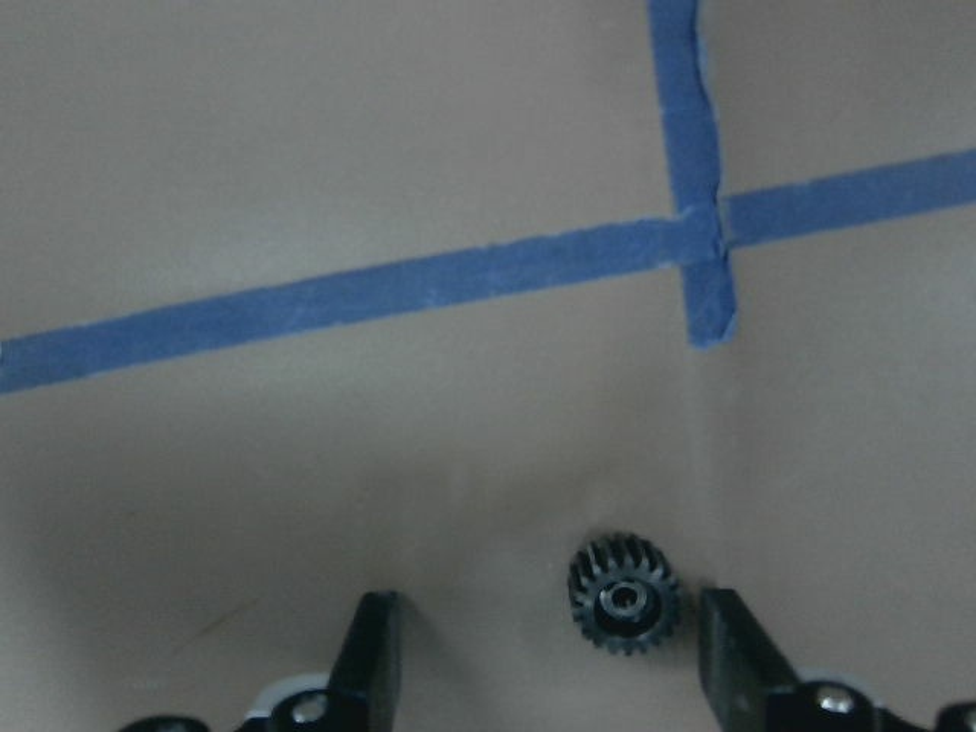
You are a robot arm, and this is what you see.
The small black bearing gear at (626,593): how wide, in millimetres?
approximately 22mm
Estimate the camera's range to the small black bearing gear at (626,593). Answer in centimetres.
approximately 14cm
